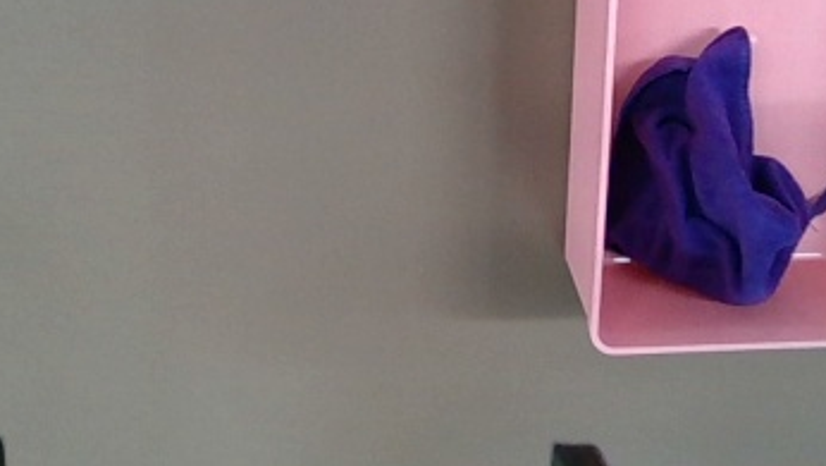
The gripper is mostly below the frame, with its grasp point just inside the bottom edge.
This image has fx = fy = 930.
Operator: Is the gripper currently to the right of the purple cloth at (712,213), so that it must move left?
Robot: No
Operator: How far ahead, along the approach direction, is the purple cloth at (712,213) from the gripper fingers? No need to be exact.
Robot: 359 mm
